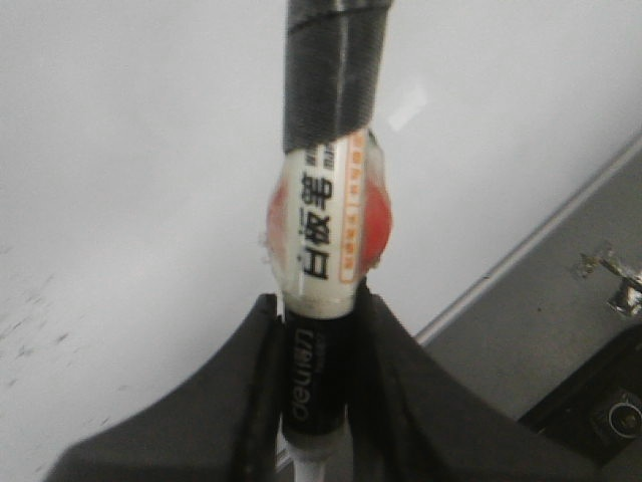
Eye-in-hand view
Compare the spot at (x=240, y=114) with the black-and-white marker near (x=326, y=216): which one is closer to the camera? Answer: The black-and-white marker near (x=326, y=216)
What is the depth value of the spot at (x=100, y=185)? Roughly is fine. Write numbers in words. Answer: Twenty-four centimetres
Is the spot at (x=177, y=101) farther from the camera than the spot at (x=1, y=49)? Answer: Yes
